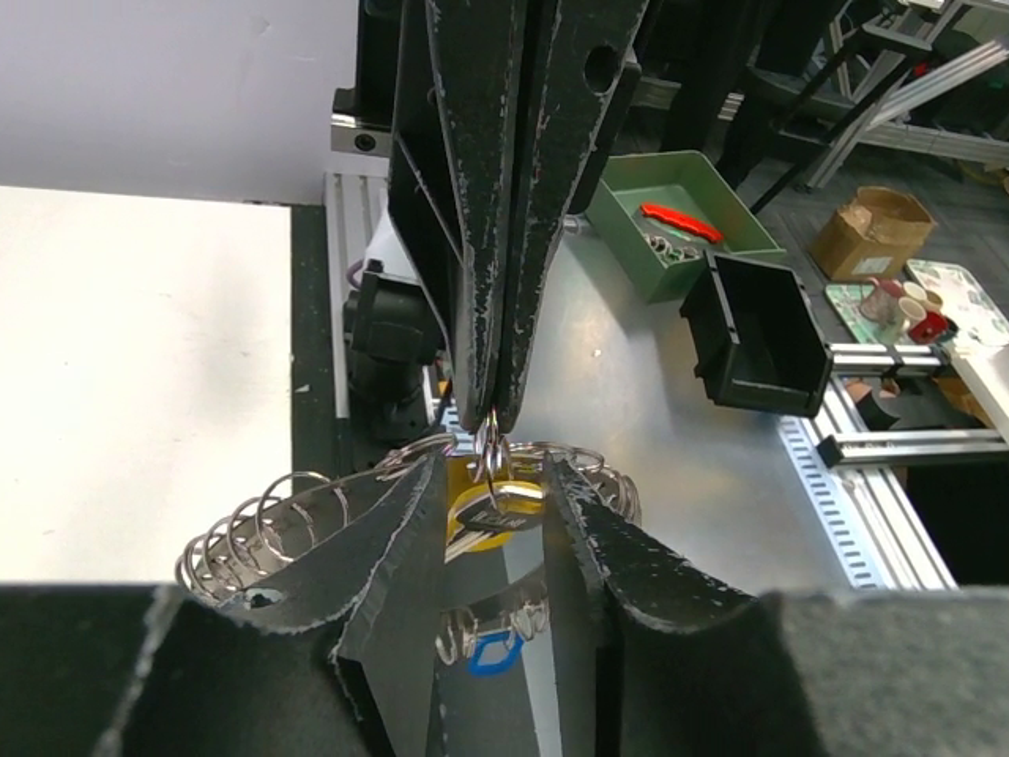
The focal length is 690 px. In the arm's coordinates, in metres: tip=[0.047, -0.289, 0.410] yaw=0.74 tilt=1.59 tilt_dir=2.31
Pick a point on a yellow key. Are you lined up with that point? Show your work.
Yellow key: at (472, 502)
Spot straight below the gripper: (478, 512)
Error right in the picture ≈ -0.002 m
Error up in the picture ≈ 0.003 m
Picture right, in the arm's axes = (cos(yaw), sin(yaw)) = (cos(0.74), sin(0.74)) = (0.738, 0.674)
Picture up, in the arm's axes = (-sin(yaw), cos(yaw)) = (-0.674, 0.738)
Move = error right × picture right + error up × picture up = -0.002 × (0.738, 0.674) + 0.003 × (-0.674, 0.738) = (-0.003, 0.001) m
New position = tip + move = (0.047, -0.289) + (-0.003, 0.001) = (0.044, -0.288) m
Distance to move = √((-0.003)² + 0.001²) = 0.003 m
Lined up (within 0.02 m)? 0.003 < 0.02, so yes
